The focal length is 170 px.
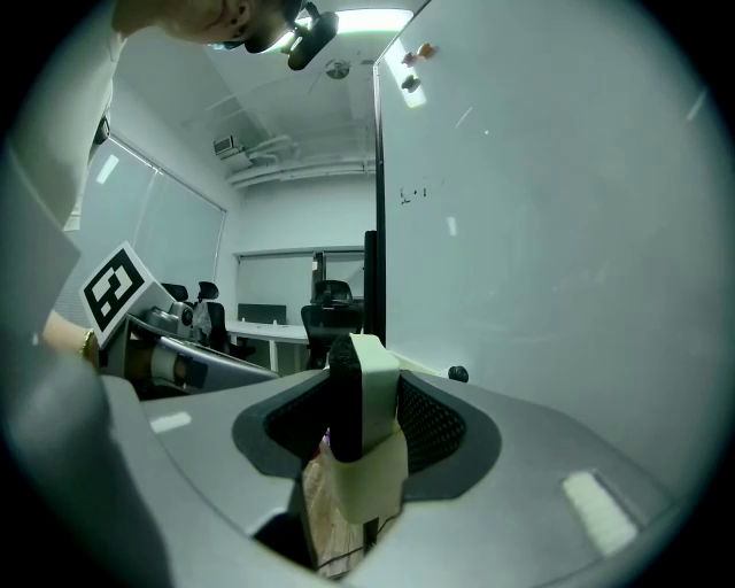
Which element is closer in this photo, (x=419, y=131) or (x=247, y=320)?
(x=419, y=131)

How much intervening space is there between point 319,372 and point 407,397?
0.054 m

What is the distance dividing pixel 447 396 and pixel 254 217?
9.720 feet

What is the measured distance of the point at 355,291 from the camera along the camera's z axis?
226.8cm

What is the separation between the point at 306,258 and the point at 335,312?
1230 millimetres

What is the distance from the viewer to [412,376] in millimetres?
94

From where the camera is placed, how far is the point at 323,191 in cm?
218.7

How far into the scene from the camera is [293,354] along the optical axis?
1.881 m

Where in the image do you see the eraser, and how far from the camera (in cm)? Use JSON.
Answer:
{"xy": [364, 396], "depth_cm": 8.9}

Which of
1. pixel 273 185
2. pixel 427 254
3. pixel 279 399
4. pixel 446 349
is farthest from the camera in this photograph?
pixel 273 185

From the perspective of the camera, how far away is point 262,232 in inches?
86.03

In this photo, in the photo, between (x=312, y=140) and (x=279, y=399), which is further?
(x=312, y=140)

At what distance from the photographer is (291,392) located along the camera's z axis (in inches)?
2.81

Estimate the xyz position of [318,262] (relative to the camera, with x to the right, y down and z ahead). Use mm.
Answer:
(-651, -372, 2250)

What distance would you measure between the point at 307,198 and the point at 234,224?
1.197 metres

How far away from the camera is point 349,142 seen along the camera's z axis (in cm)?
201.5

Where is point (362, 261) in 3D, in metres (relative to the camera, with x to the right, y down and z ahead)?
(-0.070, -0.386, 2.282)

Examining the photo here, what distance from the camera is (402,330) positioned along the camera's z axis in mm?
190
